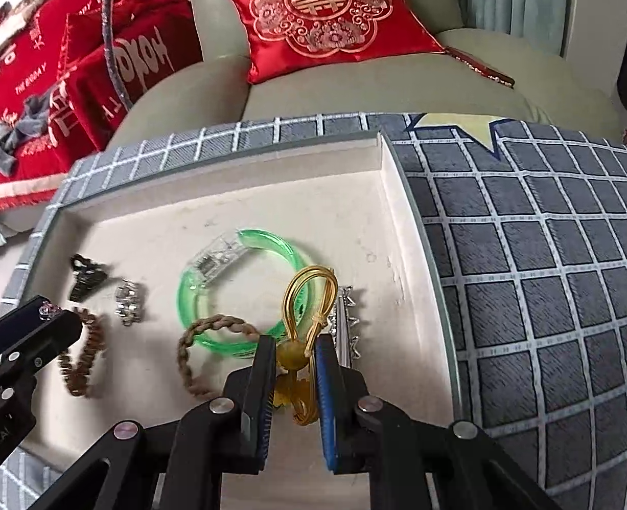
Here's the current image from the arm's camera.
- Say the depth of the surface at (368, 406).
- It's about 7.5 centimetres away.
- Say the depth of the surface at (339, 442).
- It's about 6.4 centimetres away.
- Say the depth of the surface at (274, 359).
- It's about 9.7 centimetres away.
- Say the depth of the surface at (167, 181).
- It's about 21.5 centimetres away.
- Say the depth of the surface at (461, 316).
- It's about 15.6 centimetres away.
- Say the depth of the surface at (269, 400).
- It's about 7.8 centimetres away.
